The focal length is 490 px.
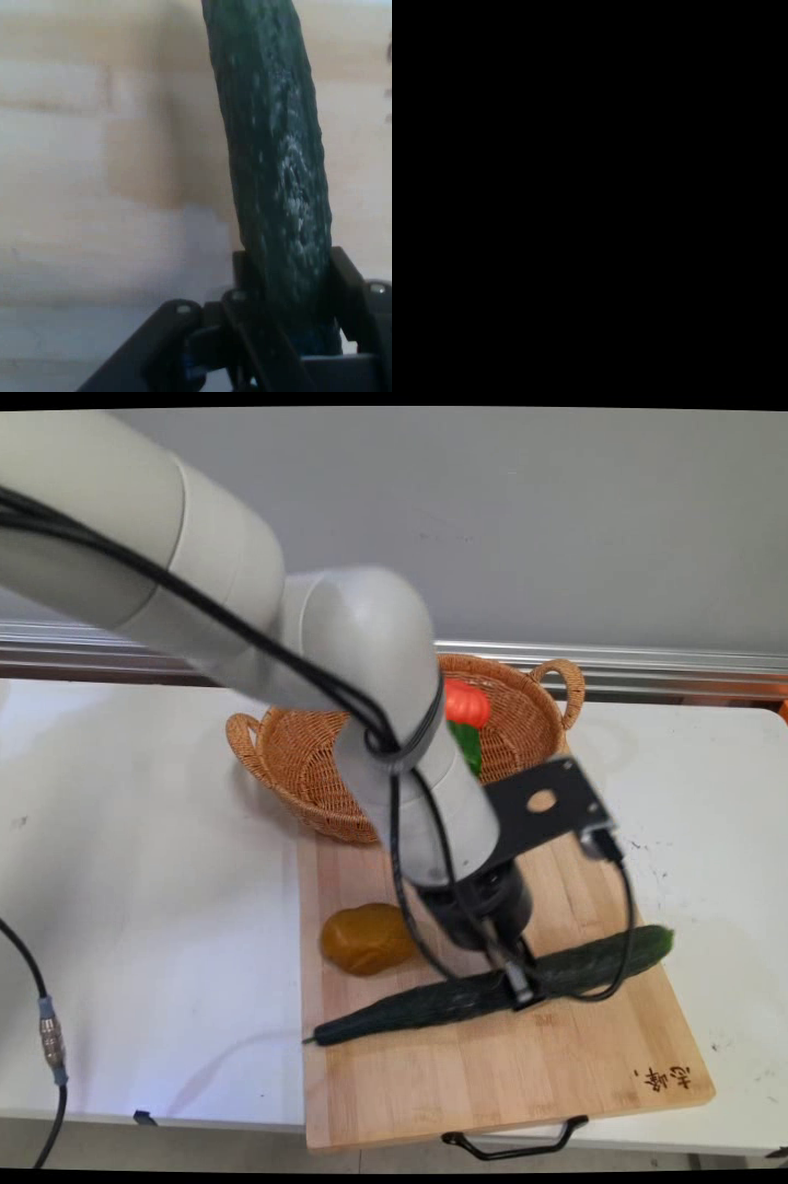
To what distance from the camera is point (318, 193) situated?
167mm

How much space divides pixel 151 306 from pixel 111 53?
12.9 centimetres

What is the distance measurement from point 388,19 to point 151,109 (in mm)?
140

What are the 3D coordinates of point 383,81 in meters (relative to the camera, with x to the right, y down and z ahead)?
(0.101, -0.062, 0.269)

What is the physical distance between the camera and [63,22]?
0.253 metres

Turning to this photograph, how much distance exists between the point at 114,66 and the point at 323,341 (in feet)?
0.548

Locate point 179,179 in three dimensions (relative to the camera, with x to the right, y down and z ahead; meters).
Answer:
(-0.008, -0.008, 0.251)

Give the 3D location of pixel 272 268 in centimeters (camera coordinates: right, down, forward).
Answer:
(2.5, 2.4, 16.4)

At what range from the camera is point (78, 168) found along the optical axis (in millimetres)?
246

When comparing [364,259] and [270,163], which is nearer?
[270,163]

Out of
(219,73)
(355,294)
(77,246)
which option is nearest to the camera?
(355,294)

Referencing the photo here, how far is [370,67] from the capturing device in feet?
0.882

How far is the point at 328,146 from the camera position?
0.860 ft

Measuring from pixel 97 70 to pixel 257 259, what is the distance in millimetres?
139

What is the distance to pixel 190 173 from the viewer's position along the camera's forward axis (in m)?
0.252

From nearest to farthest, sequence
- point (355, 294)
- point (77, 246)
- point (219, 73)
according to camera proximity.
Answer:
point (355, 294), point (219, 73), point (77, 246)

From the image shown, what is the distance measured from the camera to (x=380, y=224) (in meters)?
0.261

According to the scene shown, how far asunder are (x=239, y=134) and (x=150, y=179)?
91mm

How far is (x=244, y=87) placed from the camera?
6.51 inches

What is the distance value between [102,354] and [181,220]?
0.075m

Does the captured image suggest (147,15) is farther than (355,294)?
Yes

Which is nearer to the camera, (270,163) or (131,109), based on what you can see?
(270,163)

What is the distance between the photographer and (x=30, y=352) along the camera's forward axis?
0.236m
